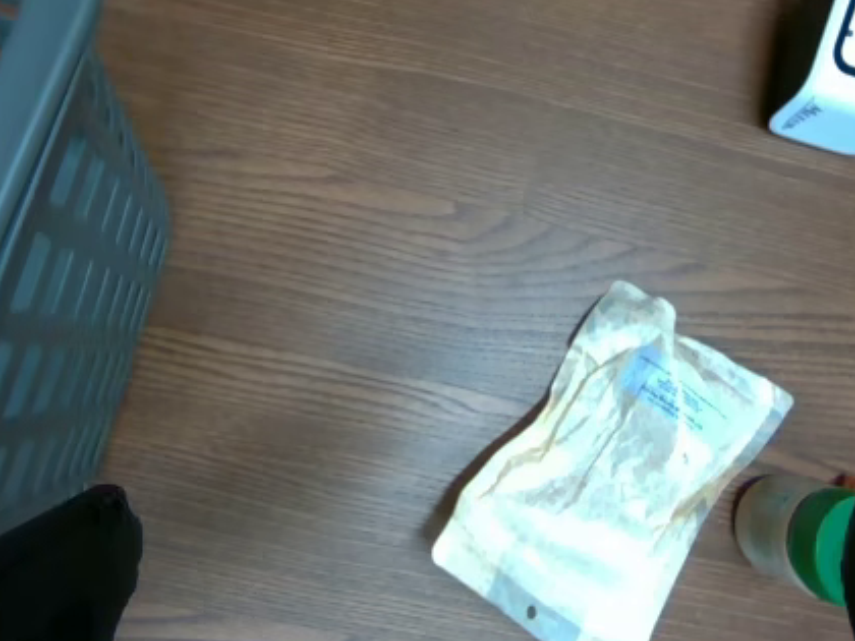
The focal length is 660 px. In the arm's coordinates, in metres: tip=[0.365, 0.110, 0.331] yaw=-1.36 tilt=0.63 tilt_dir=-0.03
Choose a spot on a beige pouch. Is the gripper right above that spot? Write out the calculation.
Beige pouch: pixel (583, 509)
Going straight down, the gripper lands at: (369, 425)
Gap right in the picture ≈ 0.133 m
Gap up in the picture ≈ -0.052 m
Picture right, in the arm's axes = (cos(yaw), sin(yaw)) = (cos(-1.36), sin(-1.36)) = (0.209, -0.978)
Picture up, in the arm's axes = (-sin(yaw), cos(yaw)) = (0.978, 0.209)
Move = gap right × picture right + gap up × picture up = 0.133 × (0.209, -0.978) + (-0.052) × (0.978, 0.209) = (-0.023, -0.141) m
Target = tip + move = (0.365, 0.110) + (-0.023, -0.141) = (0.342, -0.031) m
Length of the move = √((-0.023)² + (-0.141)²) = 0.143 m
Lined up (within 0.02 m)? 0.143 ≥ 0.02, so no
